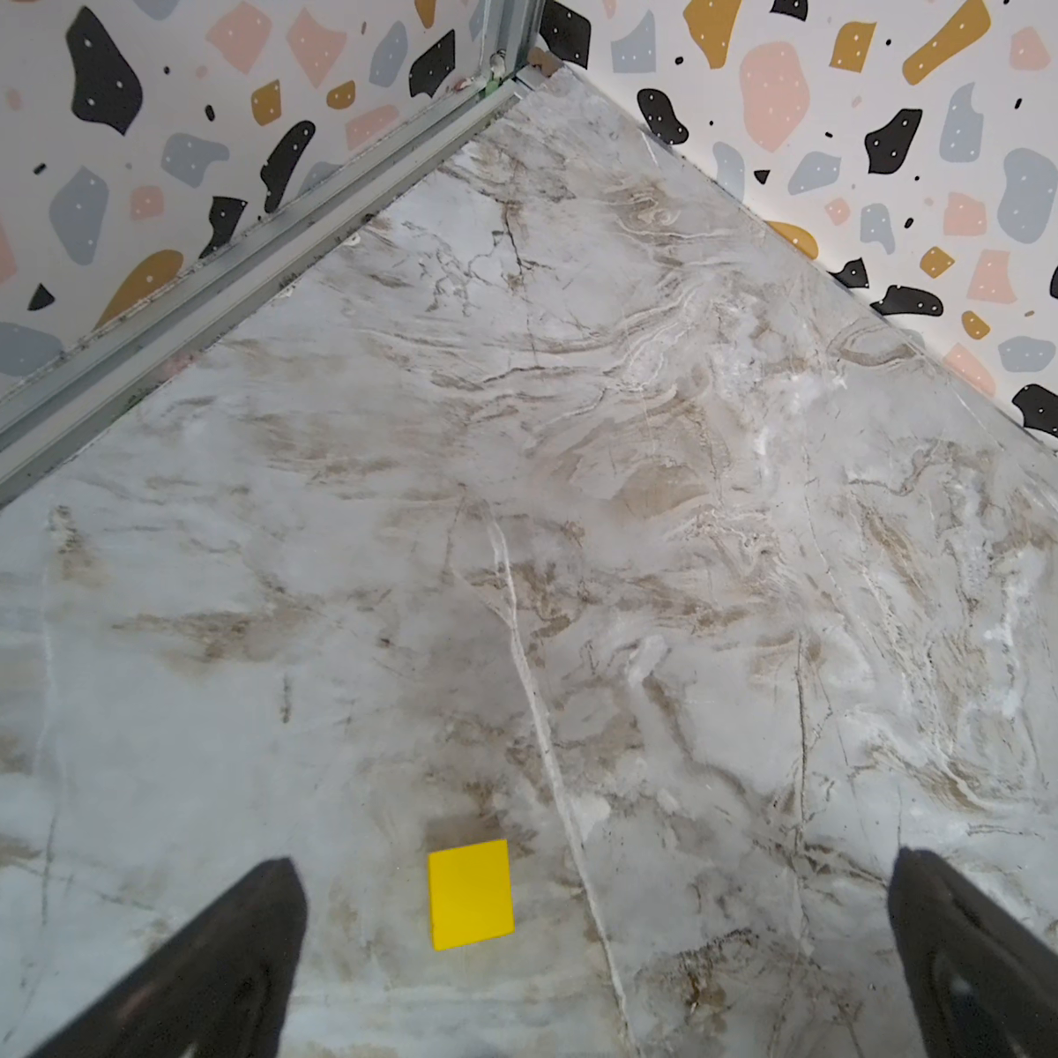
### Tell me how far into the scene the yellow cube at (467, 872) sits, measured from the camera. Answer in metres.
Roughly 0.225 m.

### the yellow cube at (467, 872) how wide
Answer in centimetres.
Something like 2.9 cm.

